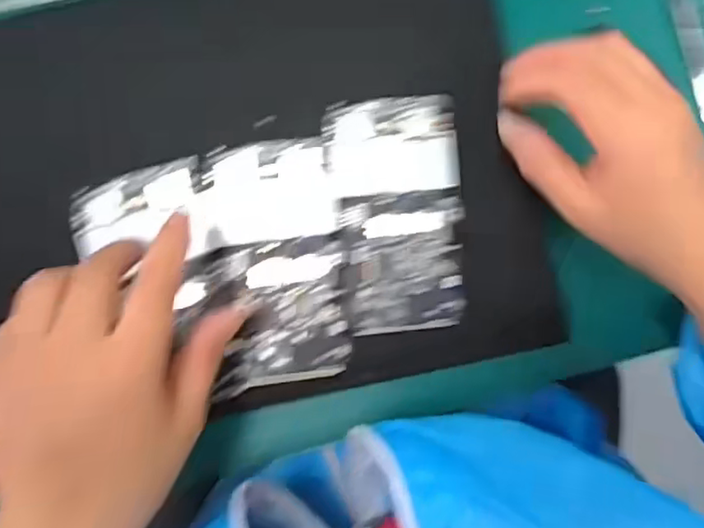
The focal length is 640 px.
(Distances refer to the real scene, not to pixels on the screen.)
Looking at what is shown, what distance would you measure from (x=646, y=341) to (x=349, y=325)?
18.6cm

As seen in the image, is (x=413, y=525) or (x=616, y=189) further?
(x=616, y=189)

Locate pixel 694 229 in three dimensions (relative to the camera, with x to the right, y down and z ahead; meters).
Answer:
(0.163, -0.017, 0.290)

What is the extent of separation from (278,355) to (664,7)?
320 millimetres

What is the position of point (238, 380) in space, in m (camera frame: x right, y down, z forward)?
(-0.060, 0.061, 0.355)

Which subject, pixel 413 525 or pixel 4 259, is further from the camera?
pixel 4 259

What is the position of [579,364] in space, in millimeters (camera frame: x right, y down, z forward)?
(146, 63, 404)

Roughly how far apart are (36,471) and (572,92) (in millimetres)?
275

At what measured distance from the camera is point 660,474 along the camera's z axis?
0.581 metres

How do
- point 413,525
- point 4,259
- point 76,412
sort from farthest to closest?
1. point 4,259
2. point 76,412
3. point 413,525

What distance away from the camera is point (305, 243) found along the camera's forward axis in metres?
0.357

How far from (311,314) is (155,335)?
94mm

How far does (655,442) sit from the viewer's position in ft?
1.911

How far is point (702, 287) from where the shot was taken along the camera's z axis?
0.298m

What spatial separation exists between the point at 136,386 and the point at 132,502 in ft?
0.161

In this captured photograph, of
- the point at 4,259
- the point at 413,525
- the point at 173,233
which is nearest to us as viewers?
the point at 413,525

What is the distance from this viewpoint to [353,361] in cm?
36.2

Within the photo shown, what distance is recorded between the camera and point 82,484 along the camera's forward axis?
0.907 ft

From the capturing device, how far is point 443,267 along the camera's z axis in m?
0.358

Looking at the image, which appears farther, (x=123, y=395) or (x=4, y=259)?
(x=4, y=259)

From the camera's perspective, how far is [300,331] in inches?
14.09

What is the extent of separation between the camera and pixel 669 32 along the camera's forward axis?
380 millimetres

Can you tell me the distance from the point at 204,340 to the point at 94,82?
21.5cm
